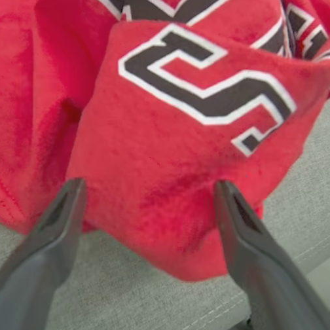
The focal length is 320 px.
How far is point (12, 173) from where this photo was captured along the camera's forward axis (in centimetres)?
14.1

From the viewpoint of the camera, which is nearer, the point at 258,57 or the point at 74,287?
the point at 258,57

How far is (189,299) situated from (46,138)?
117 mm

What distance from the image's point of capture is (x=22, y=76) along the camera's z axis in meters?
0.148

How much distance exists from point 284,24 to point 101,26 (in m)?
0.071

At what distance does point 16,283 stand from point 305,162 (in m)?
0.238

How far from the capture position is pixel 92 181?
0.346ft

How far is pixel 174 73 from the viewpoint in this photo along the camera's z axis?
10.1 centimetres

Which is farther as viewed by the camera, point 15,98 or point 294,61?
point 15,98

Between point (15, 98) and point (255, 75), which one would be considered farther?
point (15, 98)

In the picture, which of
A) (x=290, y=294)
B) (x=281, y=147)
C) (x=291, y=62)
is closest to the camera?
(x=290, y=294)

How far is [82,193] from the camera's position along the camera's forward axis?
9.5 cm

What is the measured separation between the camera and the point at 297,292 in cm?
6.9

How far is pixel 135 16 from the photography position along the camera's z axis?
0.389ft

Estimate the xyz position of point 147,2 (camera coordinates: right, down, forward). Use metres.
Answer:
(-0.007, -0.060, 0.118)

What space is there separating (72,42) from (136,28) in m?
0.044

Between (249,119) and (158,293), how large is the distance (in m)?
0.113

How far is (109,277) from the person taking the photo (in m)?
0.158

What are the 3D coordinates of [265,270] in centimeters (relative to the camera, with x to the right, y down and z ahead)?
(2.3, 2.4, 7.4)

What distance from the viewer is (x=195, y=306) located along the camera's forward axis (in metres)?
0.180

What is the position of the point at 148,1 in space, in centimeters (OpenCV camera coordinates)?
(-0.6, -6.0, 11.8)

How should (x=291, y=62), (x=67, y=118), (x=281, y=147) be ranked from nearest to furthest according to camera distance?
1. (x=291, y=62)
2. (x=281, y=147)
3. (x=67, y=118)

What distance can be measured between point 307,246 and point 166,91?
7.84 inches
